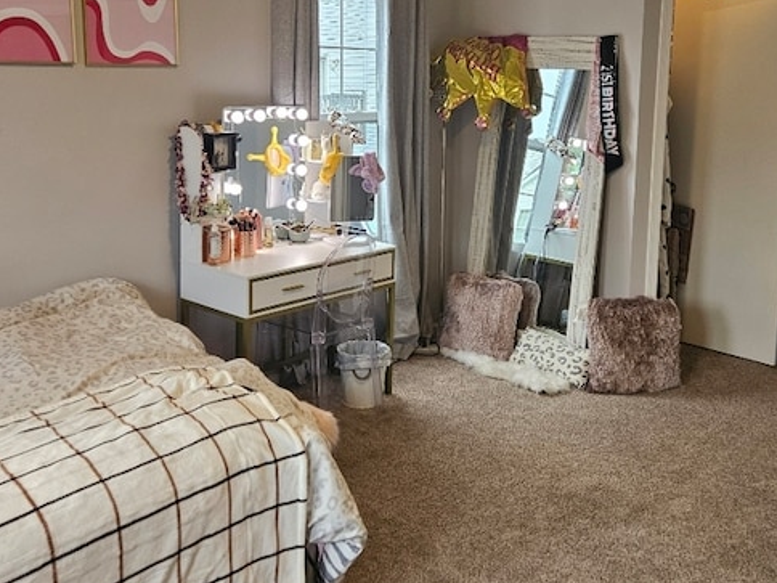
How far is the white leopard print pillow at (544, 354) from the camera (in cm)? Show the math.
Endpoints: (516, 339), (588, 370)
True size ≈ 37.7 cm
Size in pixels = √((588 − 516)² + (370 − 339)²) = 78 px
Focal length ≈ 870 px
Depth = focal length × true size / size in pixels = 870 × 37.7 / 78 = 420.5 cm
